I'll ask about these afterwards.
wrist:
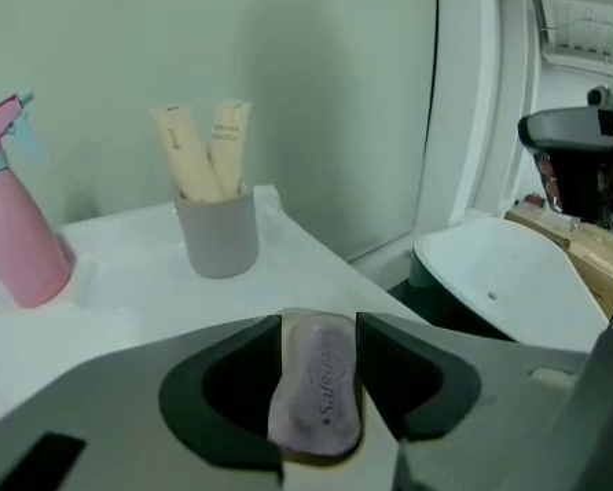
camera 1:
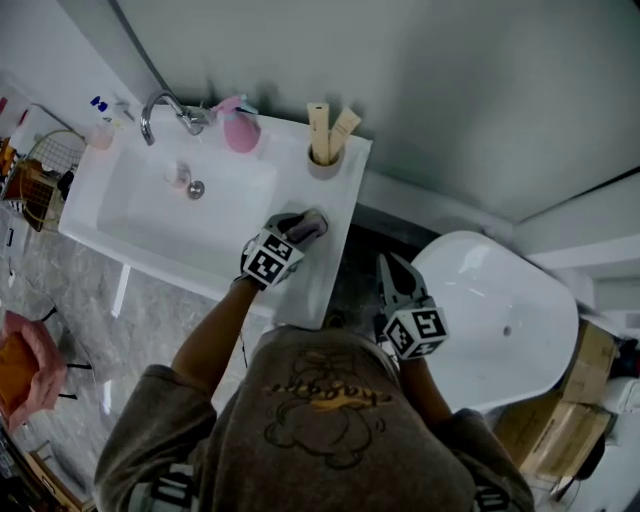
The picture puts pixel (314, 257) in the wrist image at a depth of 25 centimetres.
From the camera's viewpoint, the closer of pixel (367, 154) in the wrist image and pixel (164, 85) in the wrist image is pixel (164, 85) in the wrist image.
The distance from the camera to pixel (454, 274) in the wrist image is 54 centimetres.
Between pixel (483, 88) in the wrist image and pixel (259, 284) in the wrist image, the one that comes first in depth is pixel (259, 284) in the wrist image.
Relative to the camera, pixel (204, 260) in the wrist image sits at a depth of 22 centimetres.
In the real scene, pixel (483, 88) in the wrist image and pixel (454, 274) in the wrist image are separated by 75 centimetres, point to point.
